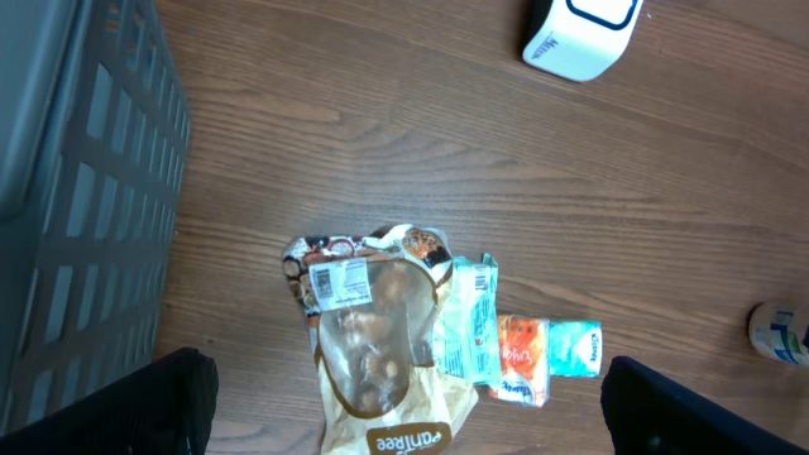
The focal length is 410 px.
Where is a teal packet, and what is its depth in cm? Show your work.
Position in the image: (574, 343)
Opposite edges: (575, 321), (575, 376)
Apparent size = 376 - 321 = 55 px
Physical size ≈ 5.3 cm
Depth = focal length · physical size / apparent size = 410 · 5.3 / 55 = 39.5 cm
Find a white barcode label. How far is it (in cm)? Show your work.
Position in the image: (338, 278)
Opposite edges: (312, 288), (367, 280)
Apparent size = √((367 - 312)² + (288 - 280)²) = 56 px
Physical size ≈ 4.8 cm
Depth = focal length · physical size / apparent size = 410 · 4.8 / 56 = 35.1 cm
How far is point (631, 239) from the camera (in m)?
0.46
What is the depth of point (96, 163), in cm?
15.8
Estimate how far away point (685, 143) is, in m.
0.49
